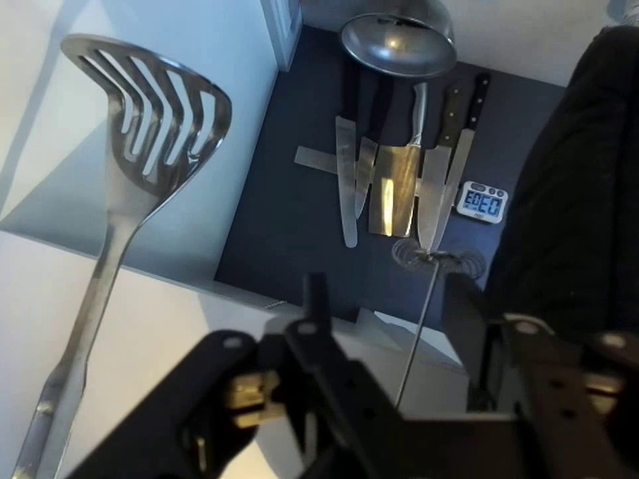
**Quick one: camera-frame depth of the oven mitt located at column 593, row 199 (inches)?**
~9 in.

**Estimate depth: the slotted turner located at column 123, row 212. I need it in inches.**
~10 in.

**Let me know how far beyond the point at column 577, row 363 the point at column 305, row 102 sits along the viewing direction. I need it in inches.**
~33 in.

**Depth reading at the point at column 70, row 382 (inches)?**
~9 in.

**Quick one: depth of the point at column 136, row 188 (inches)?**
~10 in.

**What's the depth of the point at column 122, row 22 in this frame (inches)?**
~15 in.

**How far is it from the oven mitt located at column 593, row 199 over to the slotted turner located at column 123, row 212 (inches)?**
~9 in.

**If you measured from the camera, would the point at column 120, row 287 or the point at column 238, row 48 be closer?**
The point at column 120, row 287.

